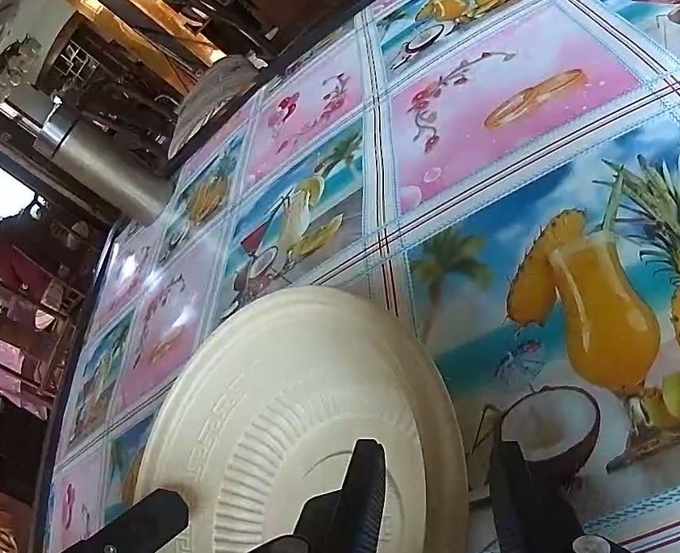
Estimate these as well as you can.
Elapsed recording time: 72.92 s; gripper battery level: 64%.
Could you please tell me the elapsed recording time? 72.92 s
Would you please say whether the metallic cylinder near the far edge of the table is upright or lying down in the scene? The metallic cylinder is standing upright on the table.
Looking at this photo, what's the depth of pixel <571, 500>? 11.2 centimetres.
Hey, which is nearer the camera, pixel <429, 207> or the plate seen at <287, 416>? The plate seen at <287, 416>.
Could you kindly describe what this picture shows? A tilted view from a gripper shows a cream round dish with embossed patterns on a table covered in a colourful tropical-print cloth, with a metallic cylinder near the far edge.
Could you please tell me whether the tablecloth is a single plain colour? No, it is patterned.
